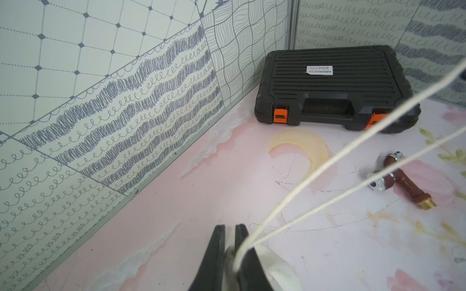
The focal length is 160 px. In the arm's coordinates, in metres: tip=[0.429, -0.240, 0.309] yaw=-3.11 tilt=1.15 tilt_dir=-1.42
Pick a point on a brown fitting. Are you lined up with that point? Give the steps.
Brown fitting: at (401, 179)
Going straight down, the gripper lands at: (267, 264)
Offset right in the image ≈ 0.291 m
Offset up in the image ≈ 0.132 m
Image right, in the arm's axes = (cos(yaw), sin(yaw)) = (cos(-3.11), sin(-3.11)) = (-1.000, -0.032)
Image up, in the arm's axes = (-sin(yaw), cos(yaw)) = (0.032, -1.000)
Move = offset right · image right + offset up · image up = 0.291 · (-1.000, -0.032) + 0.132 · (0.032, -1.000) = (-0.287, -0.141) m
New position = tip + move = (0.429, -0.240) + (-0.287, -0.141) = (0.142, -0.381) m
Distance to move = √((-0.287)² + (-0.141)²) = 0.320 m
Lined up (within 0.02 m)? 0.320 ≥ 0.02, so no
